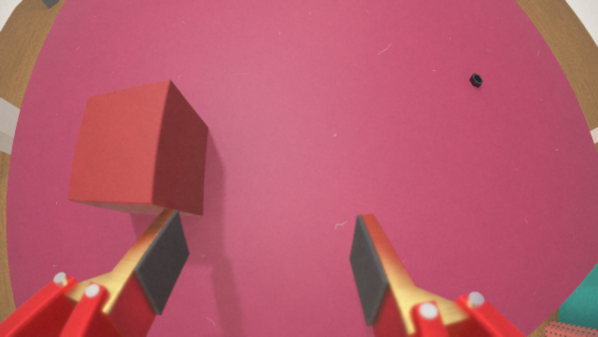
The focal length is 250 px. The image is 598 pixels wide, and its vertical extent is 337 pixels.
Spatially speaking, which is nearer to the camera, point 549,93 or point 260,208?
point 260,208

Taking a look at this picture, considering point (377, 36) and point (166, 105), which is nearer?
point (166, 105)

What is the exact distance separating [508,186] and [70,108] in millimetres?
355

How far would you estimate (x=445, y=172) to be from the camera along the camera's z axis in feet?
0.441

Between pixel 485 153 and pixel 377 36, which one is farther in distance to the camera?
pixel 377 36

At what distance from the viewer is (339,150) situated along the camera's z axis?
138 millimetres

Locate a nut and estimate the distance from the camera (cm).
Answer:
[476, 80], 15.3 cm

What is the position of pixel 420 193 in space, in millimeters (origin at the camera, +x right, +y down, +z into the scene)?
(70, 14, 131)

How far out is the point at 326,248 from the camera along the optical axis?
12.4cm

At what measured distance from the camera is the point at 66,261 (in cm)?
11.8

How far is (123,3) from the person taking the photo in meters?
0.185

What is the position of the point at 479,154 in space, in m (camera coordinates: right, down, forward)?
(0.121, -0.009, 0.137)

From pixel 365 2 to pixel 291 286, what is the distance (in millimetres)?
215

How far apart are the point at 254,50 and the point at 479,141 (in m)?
0.168

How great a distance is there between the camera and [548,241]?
11.9 cm

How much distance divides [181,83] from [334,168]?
116 mm

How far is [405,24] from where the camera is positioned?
6.52 inches

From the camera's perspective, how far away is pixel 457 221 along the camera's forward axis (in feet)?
0.415

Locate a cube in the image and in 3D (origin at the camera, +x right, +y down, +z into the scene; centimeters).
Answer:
(140,153), at (-6.1, -0.6, 8.3)
